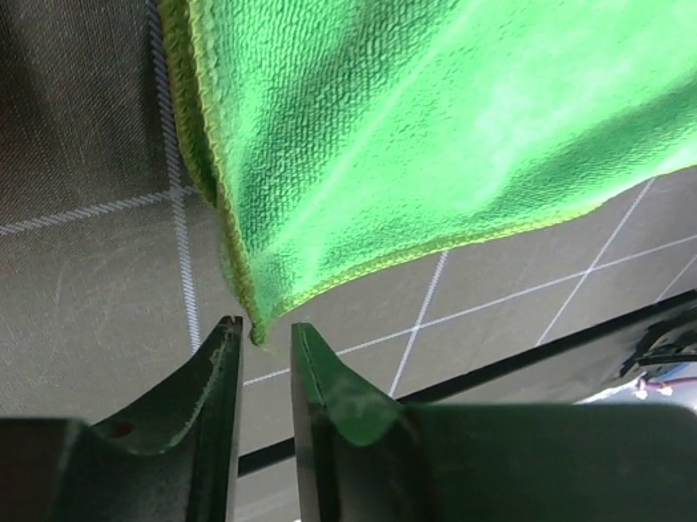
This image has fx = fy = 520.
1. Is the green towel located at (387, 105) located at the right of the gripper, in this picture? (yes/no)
yes
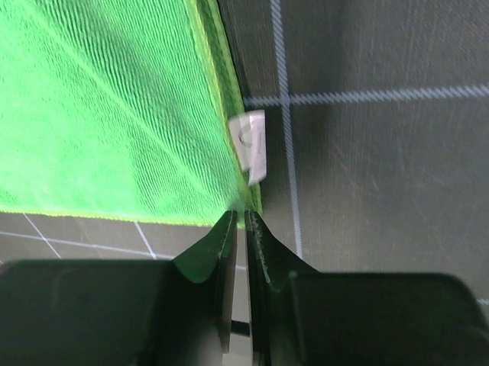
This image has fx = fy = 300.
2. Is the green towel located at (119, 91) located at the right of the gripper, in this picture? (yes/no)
no
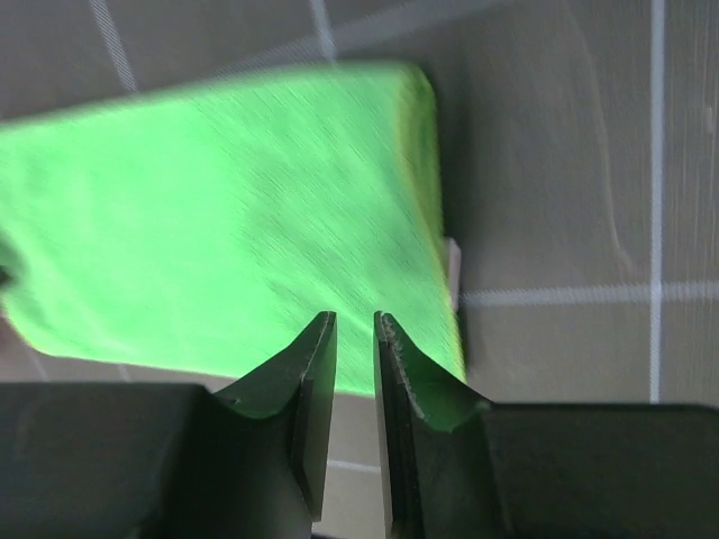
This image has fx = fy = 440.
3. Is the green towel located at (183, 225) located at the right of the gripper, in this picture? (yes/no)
no
